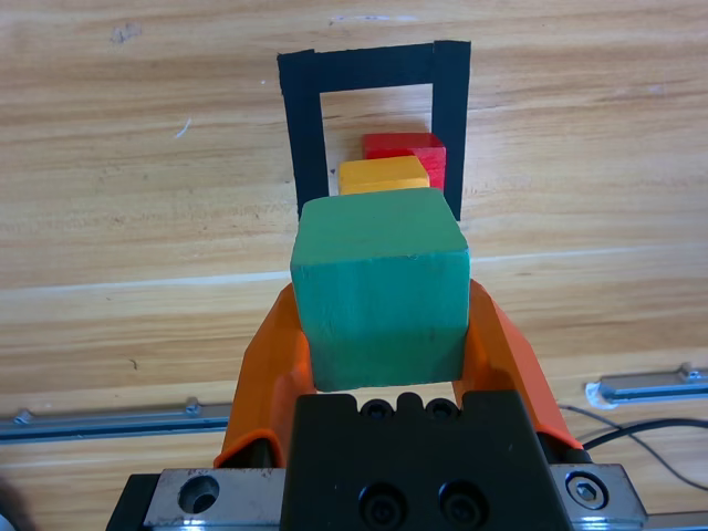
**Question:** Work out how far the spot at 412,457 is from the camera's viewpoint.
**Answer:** It's about 6.9 cm away.

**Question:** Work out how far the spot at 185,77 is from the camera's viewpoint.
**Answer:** It's about 23.2 cm away.

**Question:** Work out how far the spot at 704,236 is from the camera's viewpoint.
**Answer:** It's about 28.6 cm away.

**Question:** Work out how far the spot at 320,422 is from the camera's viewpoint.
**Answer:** It's about 7.6 cm away.

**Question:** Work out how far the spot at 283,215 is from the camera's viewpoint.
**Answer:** It's about 27.1 cm away.

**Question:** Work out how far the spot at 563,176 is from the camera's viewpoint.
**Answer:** It's about 26.4 cm away.

